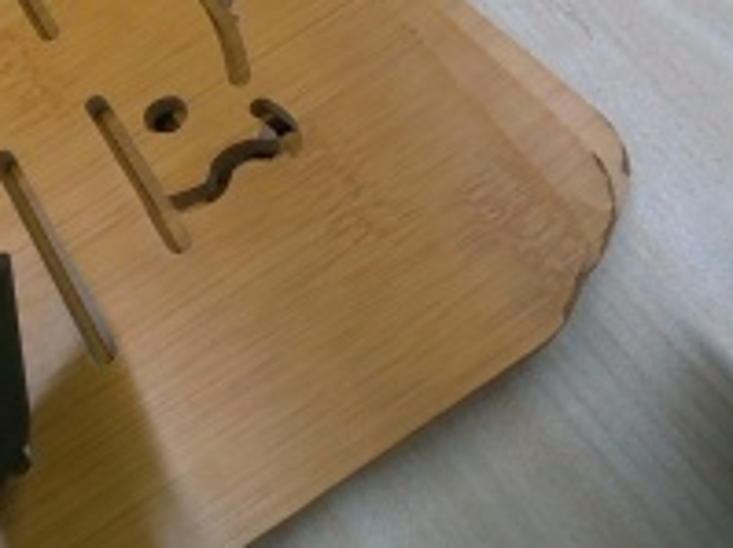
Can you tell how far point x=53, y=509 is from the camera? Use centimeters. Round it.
about 9 centimeters
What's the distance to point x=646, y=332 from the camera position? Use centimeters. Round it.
about 11 centimeters
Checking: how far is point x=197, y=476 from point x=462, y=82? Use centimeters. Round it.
about 6 centimeters
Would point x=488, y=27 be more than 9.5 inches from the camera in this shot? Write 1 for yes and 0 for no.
0
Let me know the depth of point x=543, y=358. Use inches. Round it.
about 4 inches
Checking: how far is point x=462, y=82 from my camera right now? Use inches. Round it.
about 4 inches
